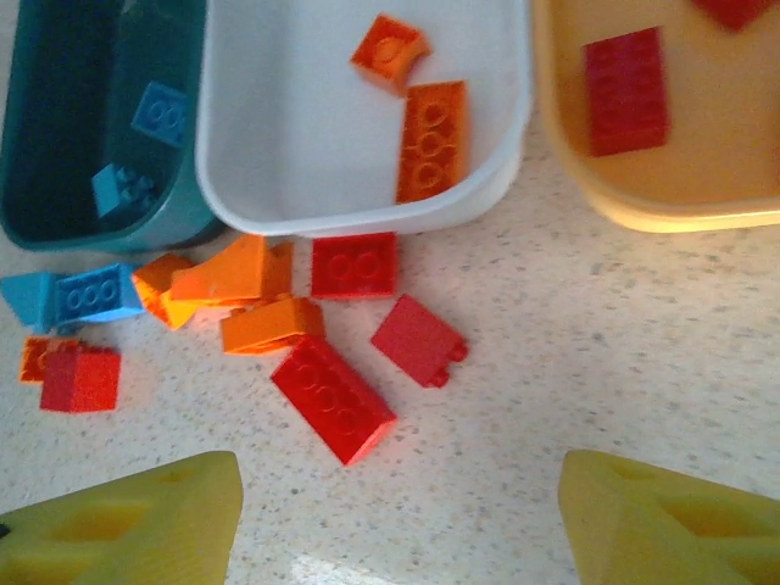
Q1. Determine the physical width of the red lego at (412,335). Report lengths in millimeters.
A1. Around 39 mm, I'd say.

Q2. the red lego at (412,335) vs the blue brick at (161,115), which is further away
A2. The blue brick, I'd say.

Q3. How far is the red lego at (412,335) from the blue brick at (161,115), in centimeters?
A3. Estimated: 22.5 cm.

